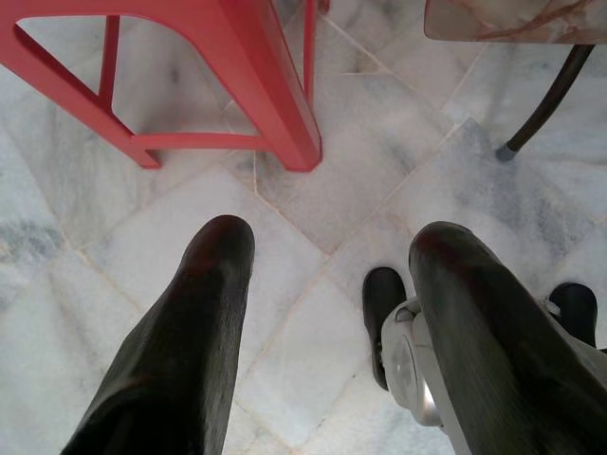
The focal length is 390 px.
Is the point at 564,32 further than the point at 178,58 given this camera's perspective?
No

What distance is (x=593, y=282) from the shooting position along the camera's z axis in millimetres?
617

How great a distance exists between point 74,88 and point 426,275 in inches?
19.75

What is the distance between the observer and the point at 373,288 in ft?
2.05

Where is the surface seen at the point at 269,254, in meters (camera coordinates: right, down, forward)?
(-0.060, 0.045, 0.673)

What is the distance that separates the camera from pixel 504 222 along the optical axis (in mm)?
639

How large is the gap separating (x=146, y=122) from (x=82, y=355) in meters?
0.44

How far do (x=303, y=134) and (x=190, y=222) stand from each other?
0.28 m

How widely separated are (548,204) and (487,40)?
35.0 cm

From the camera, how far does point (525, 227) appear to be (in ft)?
2.08

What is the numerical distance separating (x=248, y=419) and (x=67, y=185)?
0.54 metres

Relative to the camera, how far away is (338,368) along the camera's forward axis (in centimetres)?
64.3

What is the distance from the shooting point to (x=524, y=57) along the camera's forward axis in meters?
0.65

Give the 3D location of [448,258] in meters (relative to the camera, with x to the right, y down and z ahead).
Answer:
(0.033, 0.007, 0.088)

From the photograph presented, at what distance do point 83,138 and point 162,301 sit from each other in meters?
0.79

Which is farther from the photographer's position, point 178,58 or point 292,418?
point 178,58

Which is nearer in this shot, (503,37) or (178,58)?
(503,37)

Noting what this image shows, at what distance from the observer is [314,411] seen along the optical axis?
642 mm

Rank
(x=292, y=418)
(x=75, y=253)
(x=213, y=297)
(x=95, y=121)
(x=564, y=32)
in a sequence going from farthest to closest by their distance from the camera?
(x=75, y=253)
(x=292, y=418)
(x=95, y=121)
(x=564, y=32)
(x=213, y=297)

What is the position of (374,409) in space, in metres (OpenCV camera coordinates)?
(0.115, 0.297, 0.631)

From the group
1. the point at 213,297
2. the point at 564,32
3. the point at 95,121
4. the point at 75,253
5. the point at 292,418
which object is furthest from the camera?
the point at 75,253

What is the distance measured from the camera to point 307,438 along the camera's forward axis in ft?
2.10

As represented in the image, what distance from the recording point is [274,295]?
0.67 m
